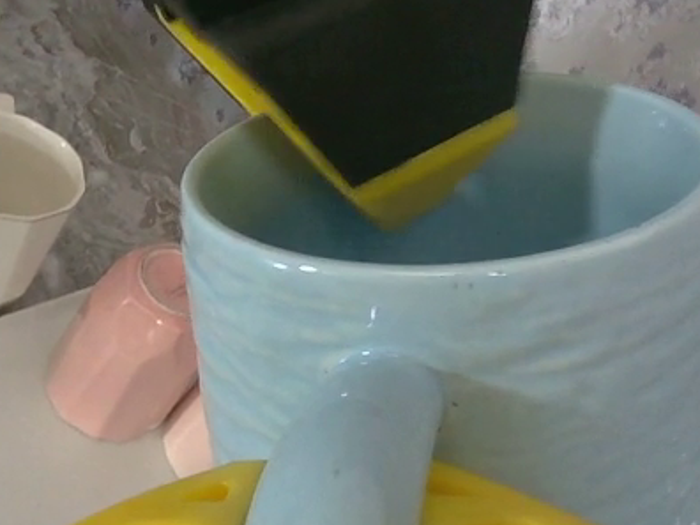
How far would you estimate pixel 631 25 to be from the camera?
473 millimetres

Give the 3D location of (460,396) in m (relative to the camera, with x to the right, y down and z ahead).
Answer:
(0.013, 0.016, 0.086)

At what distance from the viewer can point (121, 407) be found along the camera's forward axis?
1.297 feet

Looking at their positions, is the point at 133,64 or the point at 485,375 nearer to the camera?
the point at 485,375

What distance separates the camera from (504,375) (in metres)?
0.084

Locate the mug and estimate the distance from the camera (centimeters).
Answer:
(543, 336), 8.2 centimeters

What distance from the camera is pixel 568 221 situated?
15.2 centimetres

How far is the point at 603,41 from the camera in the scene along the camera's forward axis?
1.590 feet

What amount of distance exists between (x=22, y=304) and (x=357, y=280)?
425 millimetres

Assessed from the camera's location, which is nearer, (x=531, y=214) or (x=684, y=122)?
(x=684, y=122)

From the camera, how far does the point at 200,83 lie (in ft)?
2.258

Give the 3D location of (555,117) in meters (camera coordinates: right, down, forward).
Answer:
(0.042, -0.030, 0.143)

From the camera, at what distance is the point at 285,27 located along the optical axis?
0.101m

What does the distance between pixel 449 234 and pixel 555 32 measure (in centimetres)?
39.7

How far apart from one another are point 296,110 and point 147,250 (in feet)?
0.962

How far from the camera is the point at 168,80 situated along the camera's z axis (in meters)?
0.700

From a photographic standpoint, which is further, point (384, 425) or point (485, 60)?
point (485, 60)

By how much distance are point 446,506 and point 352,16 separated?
71mm
